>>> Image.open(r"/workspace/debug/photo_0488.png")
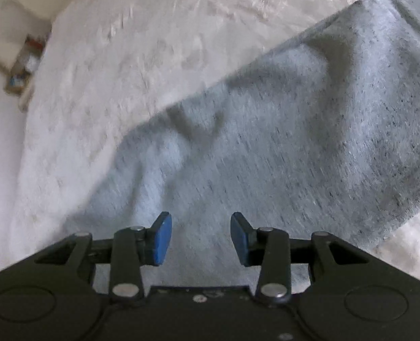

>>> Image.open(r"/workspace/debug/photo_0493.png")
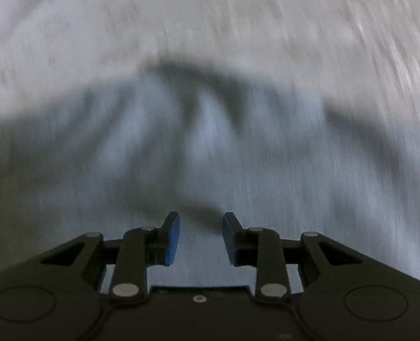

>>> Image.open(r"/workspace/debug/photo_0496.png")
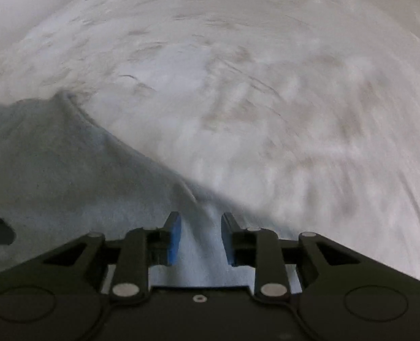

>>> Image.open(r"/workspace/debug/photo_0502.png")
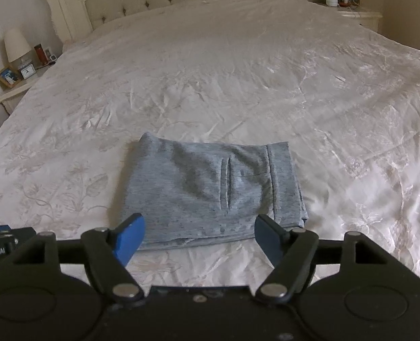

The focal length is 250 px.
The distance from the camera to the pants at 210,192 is 0.403 m.
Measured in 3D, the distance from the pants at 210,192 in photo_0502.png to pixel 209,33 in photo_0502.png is 0.924 m.
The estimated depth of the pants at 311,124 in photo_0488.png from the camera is 0.196 m.
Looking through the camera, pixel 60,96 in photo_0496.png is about 0.319 m away.
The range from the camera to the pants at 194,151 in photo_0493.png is 0.197 m.
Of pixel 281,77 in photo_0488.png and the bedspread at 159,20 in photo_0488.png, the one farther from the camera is the bedspread at 159,20 in photo_0488.png.
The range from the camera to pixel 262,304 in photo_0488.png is 0.055 m.
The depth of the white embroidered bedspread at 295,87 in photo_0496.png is 0.254 m.
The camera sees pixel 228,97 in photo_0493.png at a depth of 0.211 m.
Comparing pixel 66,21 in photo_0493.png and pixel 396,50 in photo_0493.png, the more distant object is pixel 66,21 in photo_0493.png.
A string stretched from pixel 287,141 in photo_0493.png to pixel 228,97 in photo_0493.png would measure 0.064 m.
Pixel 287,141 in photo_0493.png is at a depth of 0.187 m.
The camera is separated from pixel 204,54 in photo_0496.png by 0.310 m.
